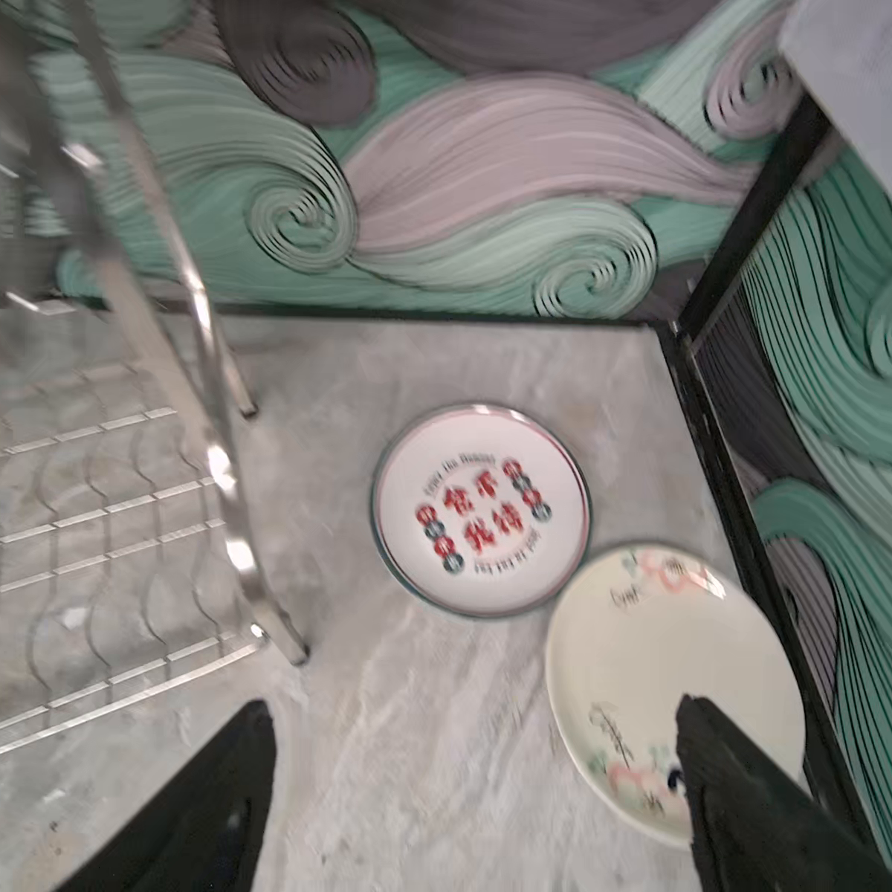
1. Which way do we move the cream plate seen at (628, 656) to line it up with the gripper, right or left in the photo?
left
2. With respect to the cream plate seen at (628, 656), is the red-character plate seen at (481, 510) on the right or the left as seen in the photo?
left
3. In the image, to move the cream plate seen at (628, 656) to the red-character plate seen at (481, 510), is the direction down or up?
up
